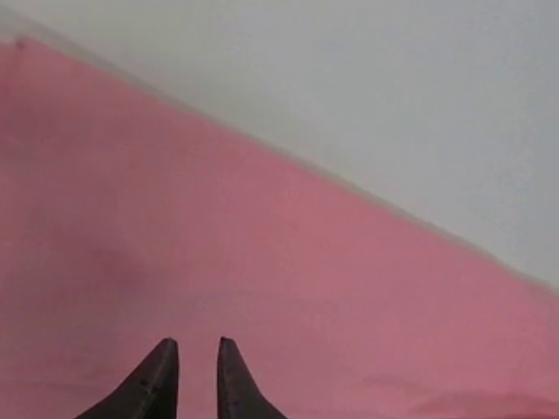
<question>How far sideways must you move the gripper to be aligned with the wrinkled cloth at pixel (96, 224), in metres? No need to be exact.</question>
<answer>The side-to-side move that centers the gripper on the wrinkled cloth is 0.04 m left.</answer>
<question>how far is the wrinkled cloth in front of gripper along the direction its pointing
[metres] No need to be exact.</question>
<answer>Along where the gripper points, the separation between its tips and the wrinkled cloth is 0.07 m.</answer>
